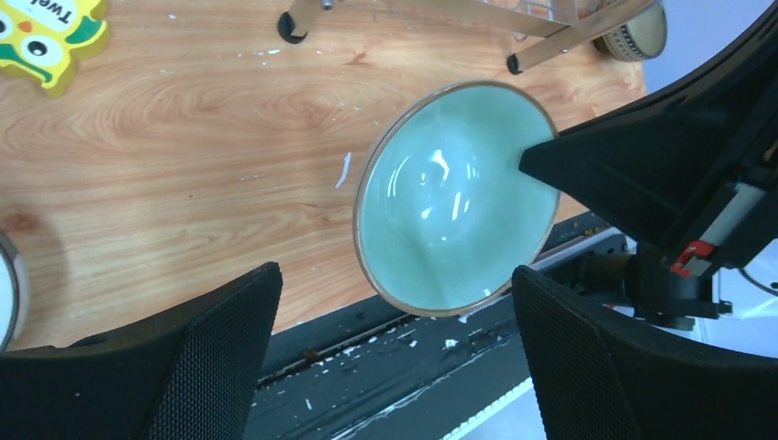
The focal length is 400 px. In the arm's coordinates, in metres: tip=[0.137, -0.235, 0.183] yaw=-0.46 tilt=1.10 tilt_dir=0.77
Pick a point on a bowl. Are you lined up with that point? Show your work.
Bowl: at (455, 214)
Going straight down, the gripper lands at: (357, 272)
Offset right in the image ≈ 0.066 m
Offset up in the image ≈ 0.034 m
Image right, in the arm's axes = (cos(yaw), sin(yaw)) = (cos(-0.46), sin(-0.46)) = (0.896, -0.444)
Image up, in the arm's axes = (-sin(yaw), cos(yaw)) = (0.444, 0.896)
Move = offset right * image right + offset up * image up = 0.066 * (0.896, -0.444) + 0.034 * (0.444, 0.896) = (0.074, 0.001) m
New position = tip + move = (0.137, -0.235) + (0.074, 0.001) = (0.211, -0.234) m
Length of the move = sqrt(0.074^2 + 0.001^2) = 0.074 m
Lined up (within 0.02 m)? 0.074 >= 0.02, so no
